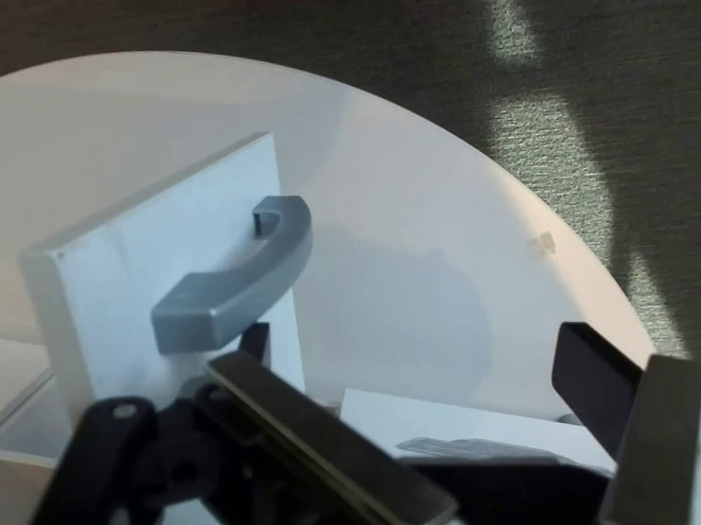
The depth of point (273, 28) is 109.3 centimetres.
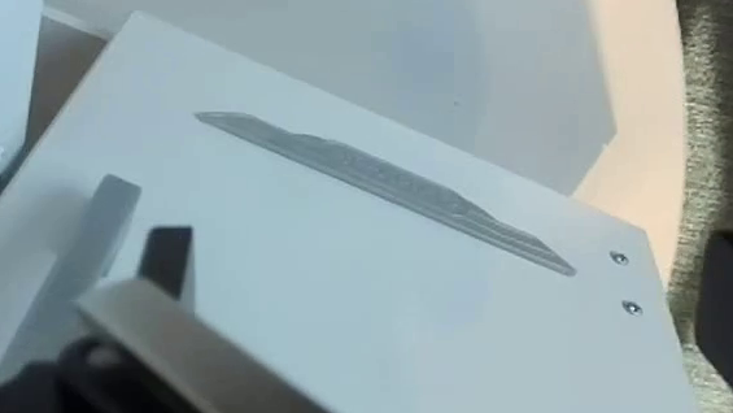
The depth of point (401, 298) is 33.4 centimetres.
